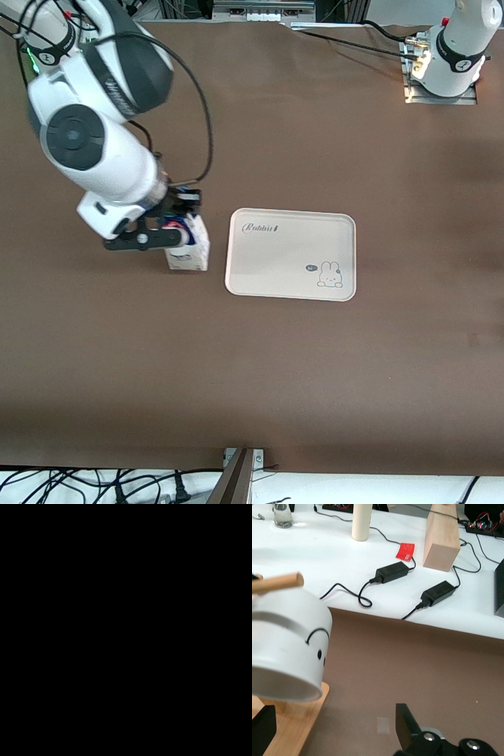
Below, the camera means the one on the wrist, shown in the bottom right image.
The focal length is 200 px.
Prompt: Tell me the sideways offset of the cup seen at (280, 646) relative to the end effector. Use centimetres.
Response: left: 4.2 cm

